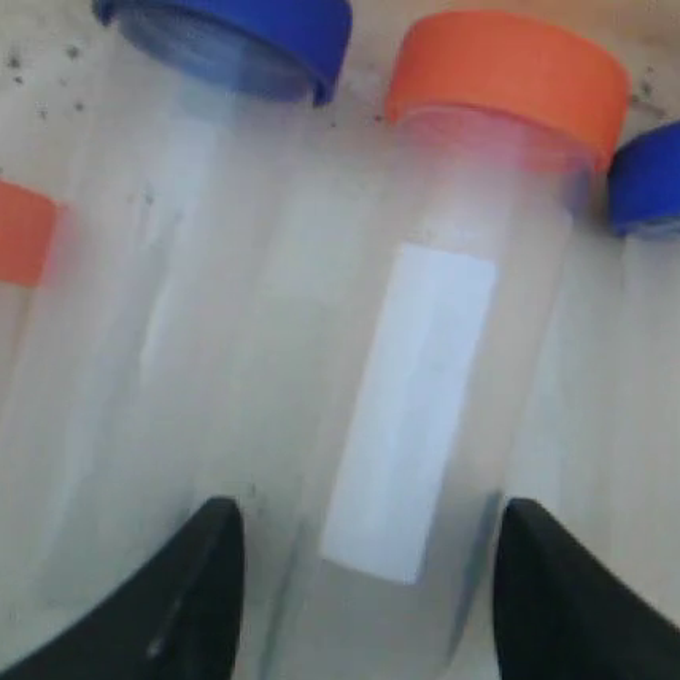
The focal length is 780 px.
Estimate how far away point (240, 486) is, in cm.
12.7
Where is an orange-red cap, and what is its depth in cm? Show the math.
Location: (513, 64)
Edge pixels: (400, 55), (626, 109)
Apparent size = sqrt((626 - 400)^2 + (109 - 55)^2) = 232 px
True size ≈ 3.3 cm
Depth = focal length * true size / apparent size = 780 * 3.3 / 232 = 11.1 cm
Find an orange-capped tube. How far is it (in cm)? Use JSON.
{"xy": [482, 142], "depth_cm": 11.3}
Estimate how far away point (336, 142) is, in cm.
12.8
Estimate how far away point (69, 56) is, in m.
0.121
